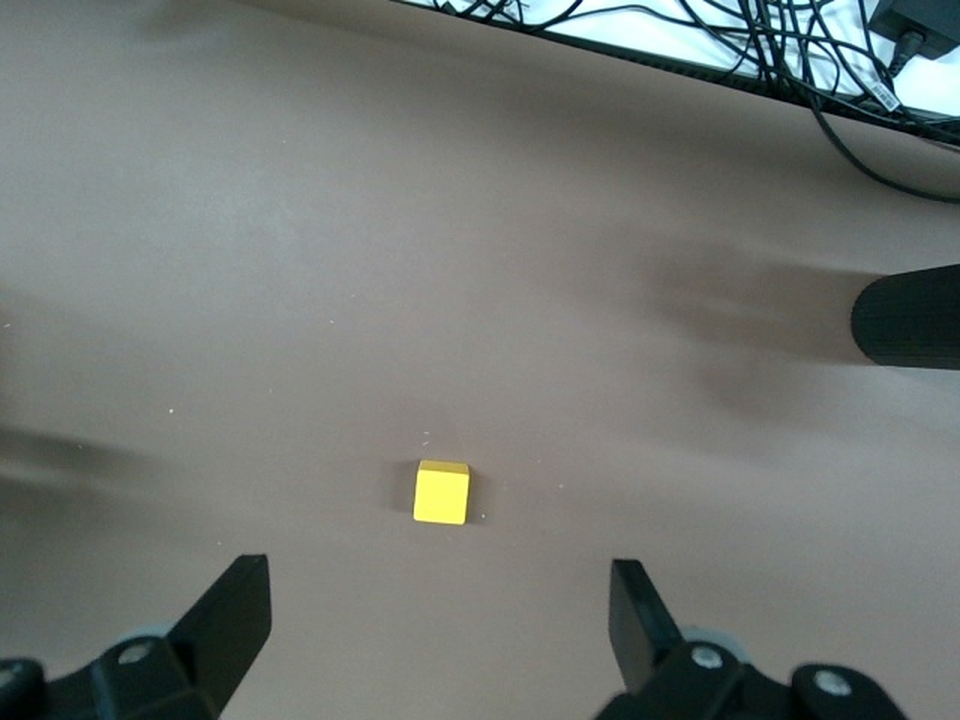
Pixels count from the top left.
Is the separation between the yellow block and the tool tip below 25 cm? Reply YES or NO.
NO
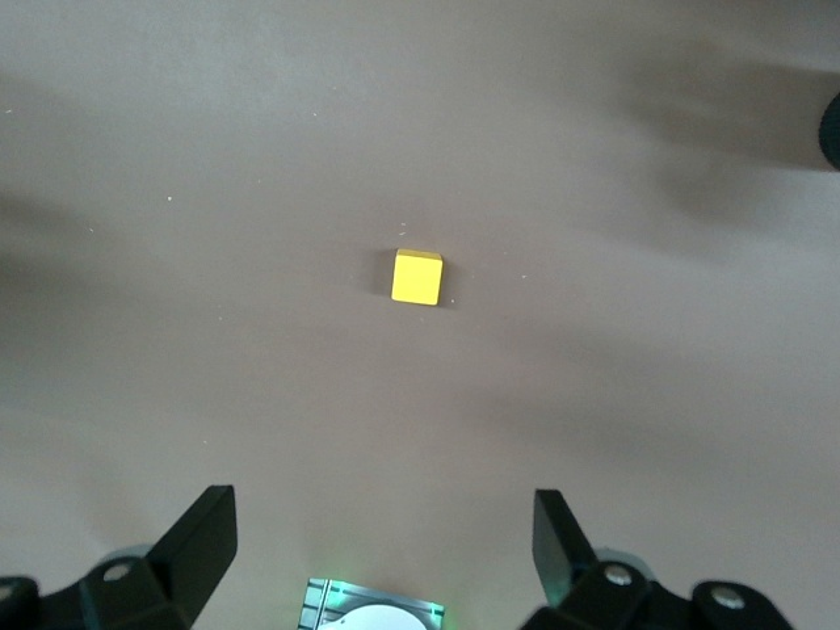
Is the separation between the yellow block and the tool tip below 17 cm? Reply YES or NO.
NO
